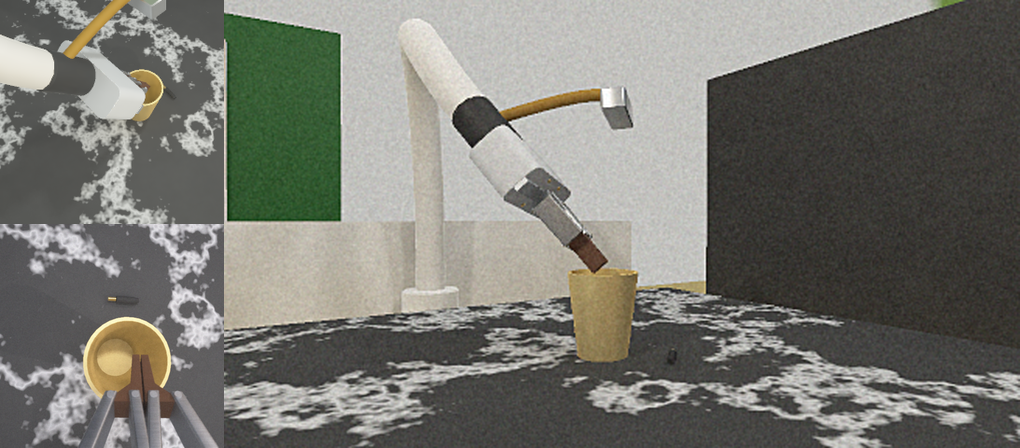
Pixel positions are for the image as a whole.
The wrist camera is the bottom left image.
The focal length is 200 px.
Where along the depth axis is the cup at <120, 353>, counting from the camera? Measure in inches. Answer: It's roughly 9.6 inches from the lens.
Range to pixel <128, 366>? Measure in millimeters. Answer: Roughly 244 millimeters from the viewpoint.
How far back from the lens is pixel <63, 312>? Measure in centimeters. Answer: Looks like 24.4 centimeters.
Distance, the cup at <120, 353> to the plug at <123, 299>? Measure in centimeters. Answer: Straight line: 6.7 centimeters.
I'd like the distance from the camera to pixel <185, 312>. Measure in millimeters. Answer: It's 261 millimeters away.
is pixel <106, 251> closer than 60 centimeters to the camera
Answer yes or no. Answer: Yes.
